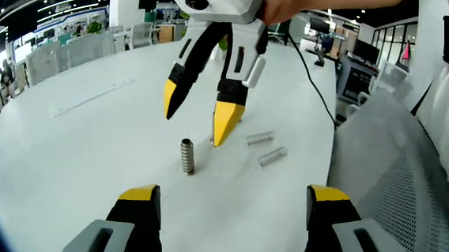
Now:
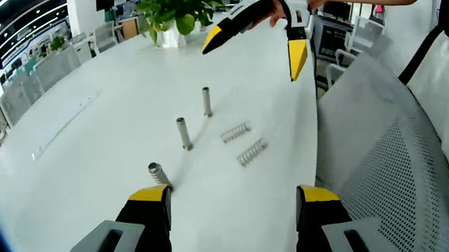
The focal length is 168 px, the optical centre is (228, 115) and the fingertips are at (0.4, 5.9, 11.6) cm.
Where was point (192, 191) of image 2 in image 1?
[210, 182]
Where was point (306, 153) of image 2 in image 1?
[319, 165]
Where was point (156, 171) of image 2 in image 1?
[187, 146]
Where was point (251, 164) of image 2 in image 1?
[270, 167]
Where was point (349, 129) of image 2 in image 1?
[360, 154]
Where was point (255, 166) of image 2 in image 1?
[273, 169]
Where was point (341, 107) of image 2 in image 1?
[355, 136]
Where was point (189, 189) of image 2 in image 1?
[208, 179]
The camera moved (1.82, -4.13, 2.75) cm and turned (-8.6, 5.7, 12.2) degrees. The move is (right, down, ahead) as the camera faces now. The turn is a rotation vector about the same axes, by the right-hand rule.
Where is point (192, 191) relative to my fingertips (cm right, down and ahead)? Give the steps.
In image 1: (210, 182)
Lens distortion: too large to triangulate
Depth by eye ≈ 20.1 cm
Right of the camera ≈ -4.8 cm
Down from the camera ≈ 10.0 cm
Offset = (right, down, depth) - fingertips = (-4.8, 10.0, 20.1) - (0.4, 5.9, 11.6) = (-5.2, 4.1, 8.5) cm
Between the fingers? no
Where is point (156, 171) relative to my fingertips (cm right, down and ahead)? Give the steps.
In image 1: (187, 146)
Lens distortion: too large to triangulate
Depth by eye ≈ 16.3 cm
Right of the camera ≈ -7.9 cm
Down from the camera ≈ 6.0 cm
Offset = (right, down, depth) - fingertips = (-7.9, 6.0, 16.3) - (0.4, 5.9, 11.6) = (-8.3, 0.1, 4.7) cm
Between the fingers? no
